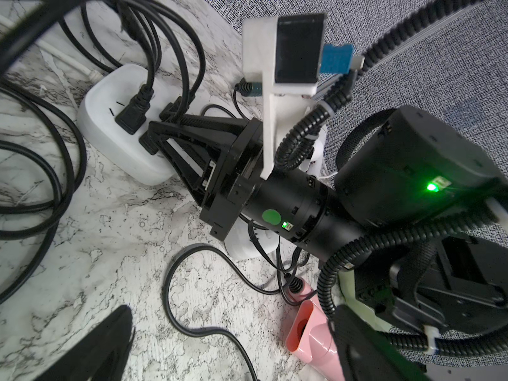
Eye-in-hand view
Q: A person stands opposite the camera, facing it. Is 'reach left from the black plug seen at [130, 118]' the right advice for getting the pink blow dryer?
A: yes
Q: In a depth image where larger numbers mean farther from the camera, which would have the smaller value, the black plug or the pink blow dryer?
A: the black plug
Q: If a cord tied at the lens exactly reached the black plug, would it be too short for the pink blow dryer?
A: yes
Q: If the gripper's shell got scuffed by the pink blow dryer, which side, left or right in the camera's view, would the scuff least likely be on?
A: left
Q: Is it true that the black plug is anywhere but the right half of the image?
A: yes
